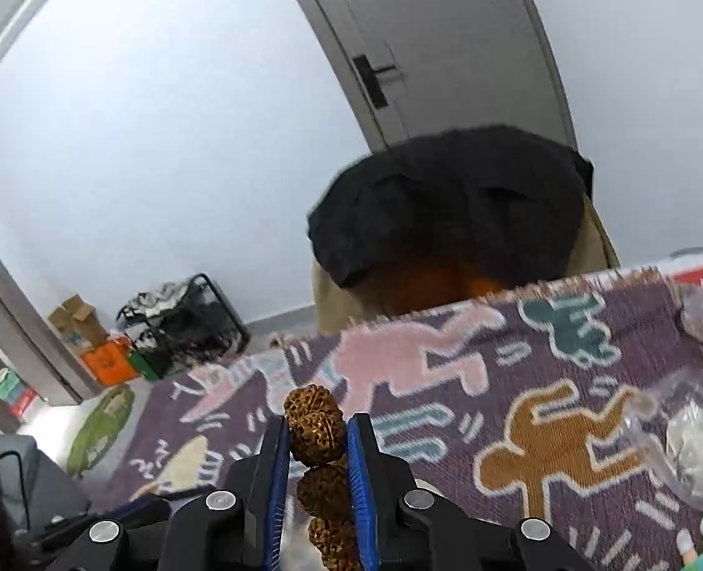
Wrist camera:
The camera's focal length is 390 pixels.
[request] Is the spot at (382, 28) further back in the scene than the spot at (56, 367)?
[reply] no
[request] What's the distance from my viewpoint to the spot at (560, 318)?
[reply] roughly 0.38 m
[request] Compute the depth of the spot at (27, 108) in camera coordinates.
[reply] roughly 1.42 m
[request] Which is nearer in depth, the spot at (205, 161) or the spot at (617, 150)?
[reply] the spot at (617, 150)
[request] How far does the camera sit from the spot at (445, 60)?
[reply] roughly 1.31 m
